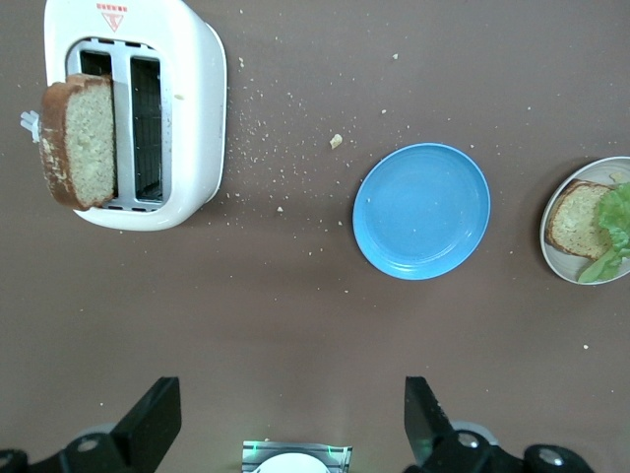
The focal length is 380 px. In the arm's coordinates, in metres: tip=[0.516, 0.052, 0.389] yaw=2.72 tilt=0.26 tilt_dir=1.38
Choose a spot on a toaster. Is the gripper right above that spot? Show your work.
Toaster: pixel (162, 56)
Going straight down, the gripper lands at: (293, 192)
Offset right in the image ≈ -0.107 m
Offset up in the image ≈ 0.158 m
Image right, in the arm's axes = (cos(yaw), sin(yaw)) = (cos(2.72), sin(2.72)) = (-0.912, 0.409)
Image up, in the arm's axes = (-sin(yaw), cos(yaw)) = (-0.409, -0.912)
Move = offset right × image right + offset up × image up = -0.107 × (-0.912, 0.409) + 0.158 × (-0.409, -0.912) = (0.033, -0.188) m
New position = tip + move = (0.516, 0.052) + (0.033, -0.188) = (0.549, -0.136) m
Distance to move = √(0.033² + (-0.188)²) = 0.191 m
Lined up (within 0.02 m)? 0.191 ≥ 0.02, so no
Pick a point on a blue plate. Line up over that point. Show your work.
Blue plate: pixel (420, 217)
Going straight down, the gripper lands at: (293, 192)
Offset right in the image ≈ 0.185 m
Offset up in the image ≈ -0.043 m
Image right, in the arm's axes = (cos(yaw), sin(yaw)) = (cos(2.72), sin(2.72)) = (-0.912, 0.409)
Image up, in the arm's axes = (-sin(yaw), cos(yaw)) = (-0.409, -0.912)
Move = offset right × image right + offset up × image up = 0.185 × (-0.912, 0.409) + (-0.043) × (-0.409, -0.912) = (-0.151, 0.115) m
New position = tip + move = (0.516, 0.052) + (-0.151, 0.115) = (0.365, 0.167) m
Distance to move = √((-0.151)² + 0.115²) = 0.190 m
Lined up to begin with (within 0.02 m)? 0.190 ≥ 0.02, so no
